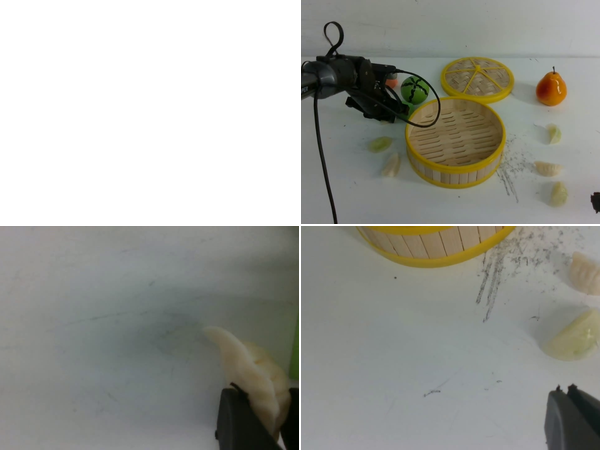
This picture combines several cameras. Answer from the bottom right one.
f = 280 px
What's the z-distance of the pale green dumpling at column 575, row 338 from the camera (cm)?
23.4 cm
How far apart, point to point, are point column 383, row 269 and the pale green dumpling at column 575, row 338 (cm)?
22.0 cm
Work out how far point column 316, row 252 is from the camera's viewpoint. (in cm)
36.4 cm
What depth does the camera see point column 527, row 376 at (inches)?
9.8 in
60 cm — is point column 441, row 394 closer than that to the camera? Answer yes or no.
yes
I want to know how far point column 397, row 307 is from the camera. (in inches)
12.1 in
